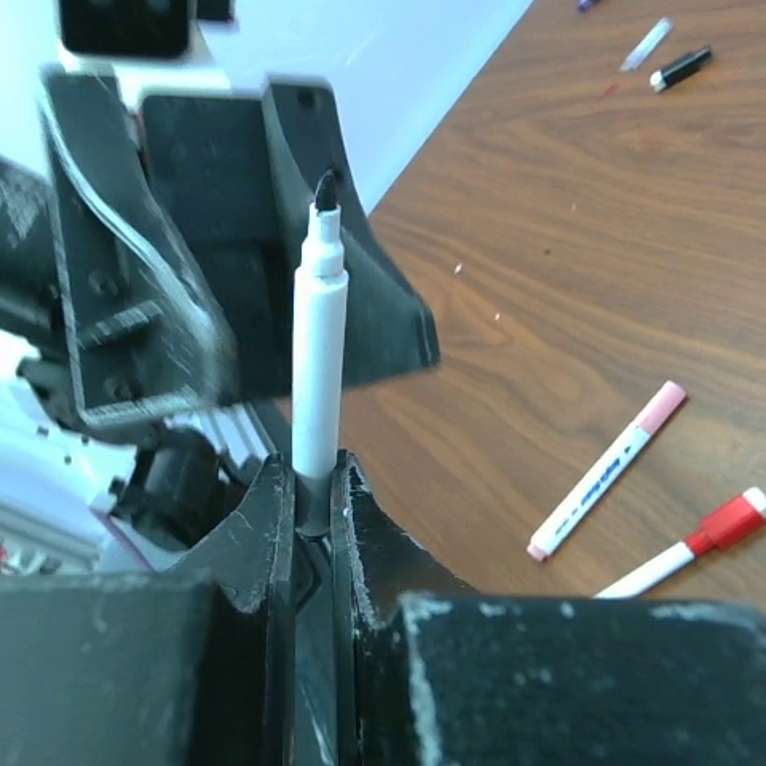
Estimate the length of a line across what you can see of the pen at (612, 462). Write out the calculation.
Real size ≈ 12.3 cm
Opposite edges: (532, 556), (678, 387)
Size in the image = √((678 - 532)² + (556 - 387)²) = 223 px
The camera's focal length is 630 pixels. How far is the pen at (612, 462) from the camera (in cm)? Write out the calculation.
Depth = focal length · real size / size in the image = 630 · 12.3 / 223 = 34.7 cm
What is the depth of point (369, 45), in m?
0.686
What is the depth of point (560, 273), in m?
0.460
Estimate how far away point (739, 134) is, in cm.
40.2
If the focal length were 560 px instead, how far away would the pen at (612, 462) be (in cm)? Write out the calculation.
Depth = focal length · real size / size in the image = 560 · 12.3 / 223 = 30.9 cm
